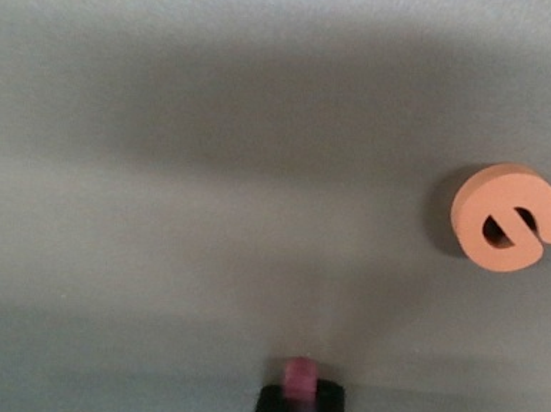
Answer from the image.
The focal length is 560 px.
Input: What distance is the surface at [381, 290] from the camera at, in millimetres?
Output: Around 140 mm.
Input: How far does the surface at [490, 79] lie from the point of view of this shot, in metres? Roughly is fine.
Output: Roughly 0.12 m from the viewpoint.
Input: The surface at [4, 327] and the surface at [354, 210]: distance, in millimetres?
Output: 96 mm or so.
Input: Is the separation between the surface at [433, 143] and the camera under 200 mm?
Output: Yes
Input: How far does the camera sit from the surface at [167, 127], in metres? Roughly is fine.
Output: Somewhere near 0.13 m.
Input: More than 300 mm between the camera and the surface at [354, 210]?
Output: No
